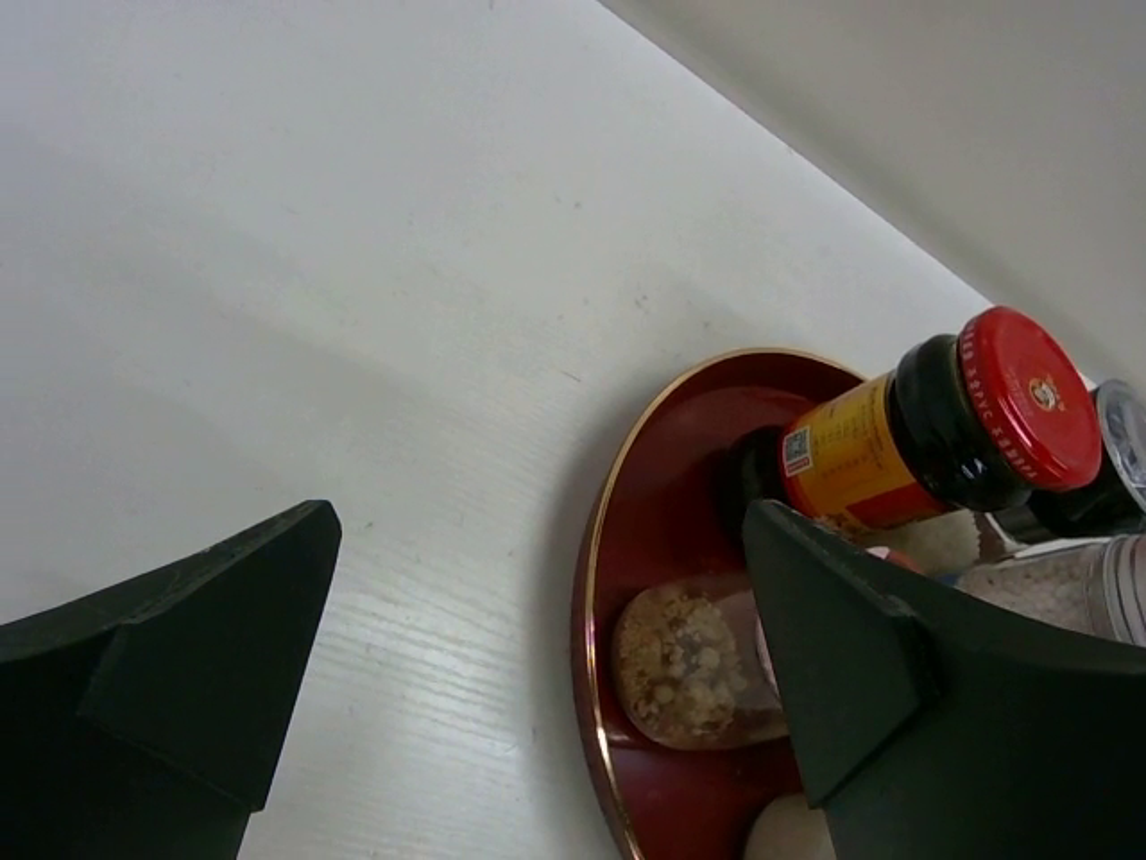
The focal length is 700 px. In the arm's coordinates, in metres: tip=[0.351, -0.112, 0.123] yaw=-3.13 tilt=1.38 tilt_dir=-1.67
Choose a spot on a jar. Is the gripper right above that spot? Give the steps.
Jar: at (693, 688)
Going straight down, the gripper lands at: (375, 617)
Gap right in the picture ≈ 0.102 m
Gap up in the picture ≈ -0.020 m
Picture right, in the arm's axes = (cos(yaw), sin(yaw)) = (cos(-3.13), sin(-3.13)) = (-1.000, -0.012)
Picture up, in the arm's axes = (-sin(yaw), cos(yaw)) = (0.012, -1.000)
Move = gap right * picture right + gap up * picture up = 0.102 * (-1.000, -0.012) + (-0.020) * (0.012, -1.000) = (-0.102, 0.019) m
New position = tip + move = (0.351, -0.112) + (-0.102, 0.019) = (0.249, -0.093) m
Distance to move = sqrt((-0.102)^2 + 0.019^2) = 0.104 m
Lined up (within 0.02 m)? 0.104 >= 0.02, so no
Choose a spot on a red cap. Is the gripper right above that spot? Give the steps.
Red cap: at (1028, 395)
Going straight down, the gripper lands at: (375, 617)
Gap right in the picture ≈ 0.161 m
Gap up in the picture ≈ 0.061 m
Picture right, in the arm's axes = (cos(yaw), sin(yaw)) = (cos(-3.13), sin(-3.13)) = (-1.000, -0.012)
Picture up, in the arm's axes = (-sin(yaw), cos(yaw)) = (0.012, -1.000)
Move = gap right * picture right + gap up * picture up = 0.161 * (-1.000, -0.012) + 0.061 * (0.012, -1.000) = (-0.160, -0.063) m
New position = tip + move = (0.351, -0.112) + (-0.160, -0.063) = (0.191, -0.175) m
Distance to move = sqrt((-0.160)^2 + (-0.063)^2) = 0.172 m
Lined up (within 0.02 m)? 0.172 >= 0.02, so no
